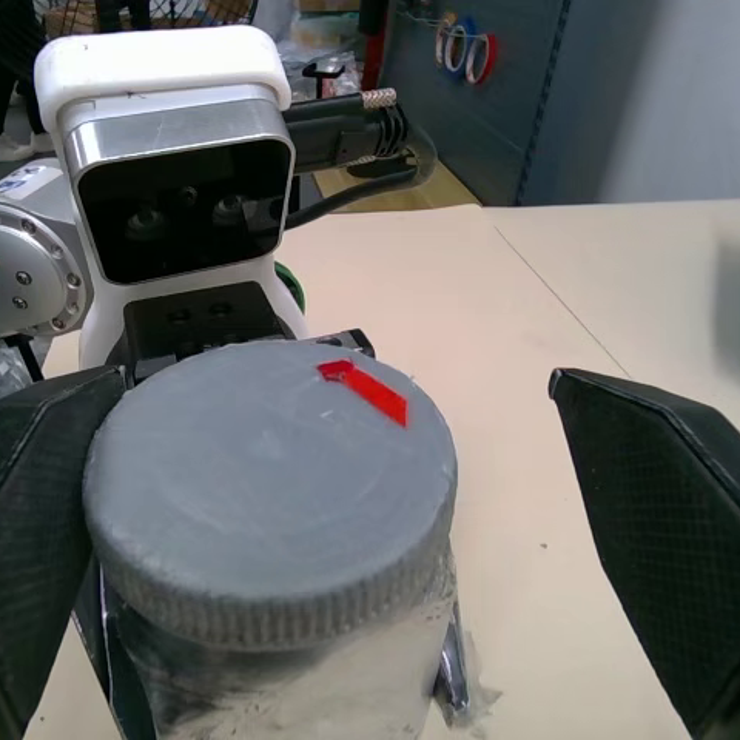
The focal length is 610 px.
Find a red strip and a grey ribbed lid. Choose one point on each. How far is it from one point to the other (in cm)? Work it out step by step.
Red strip: at (338, 370), depth ≈ 9.0 cm
Grey ribbed lid: at (267, 515), depth ≈ 7.0 cm
Offset across the image ≈ 1.9 cm
Depth offset = 9.0 - 7.0 = 2.0 cm
Total distance = √(offset across the image² + depth offset²) = √(1.9² + 2.0²) = 2.8 cm
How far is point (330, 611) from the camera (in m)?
0.06
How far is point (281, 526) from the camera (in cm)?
6.9
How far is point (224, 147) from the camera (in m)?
0.11
